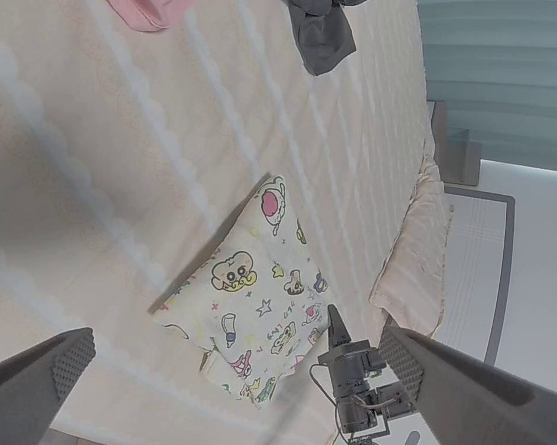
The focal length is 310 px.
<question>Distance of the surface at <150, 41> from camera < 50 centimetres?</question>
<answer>Yes.</answer>
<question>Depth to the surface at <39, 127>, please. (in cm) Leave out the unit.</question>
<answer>14.6</answer>
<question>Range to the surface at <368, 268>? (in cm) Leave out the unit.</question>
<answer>81.5</answer>
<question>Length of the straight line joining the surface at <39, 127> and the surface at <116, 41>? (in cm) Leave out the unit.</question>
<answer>8.3</answer>
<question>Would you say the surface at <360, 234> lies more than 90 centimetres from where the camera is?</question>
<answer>No.</answer>
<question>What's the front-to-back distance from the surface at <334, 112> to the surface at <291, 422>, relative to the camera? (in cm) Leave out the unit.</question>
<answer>17.2</answer>
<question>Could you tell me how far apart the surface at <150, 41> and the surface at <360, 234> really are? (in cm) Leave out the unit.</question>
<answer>59.2</answer>
